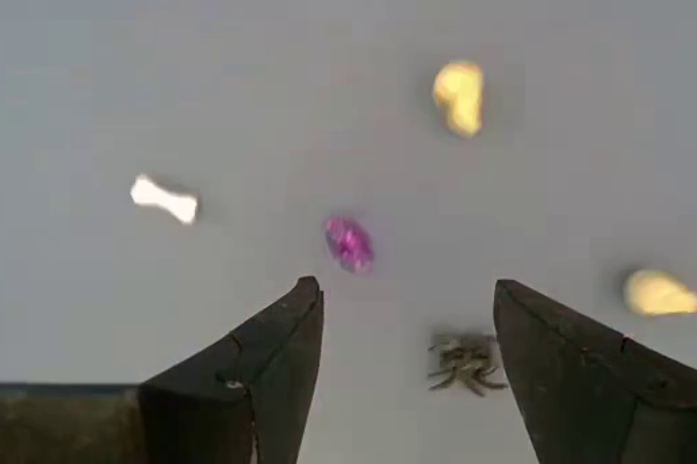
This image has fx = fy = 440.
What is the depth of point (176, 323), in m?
0.183
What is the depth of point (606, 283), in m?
0.173
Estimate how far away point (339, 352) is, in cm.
18.1
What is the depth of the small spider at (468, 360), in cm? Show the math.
Actual span ≈ 2.1 cm
Edge pixels: (468, 337), (468, 387)
Span in pixels = 387 - 337 = 50 px
Depth = focal length × actual span / span in pixels = 440 × 2.1 / 50 = 18.5 cm
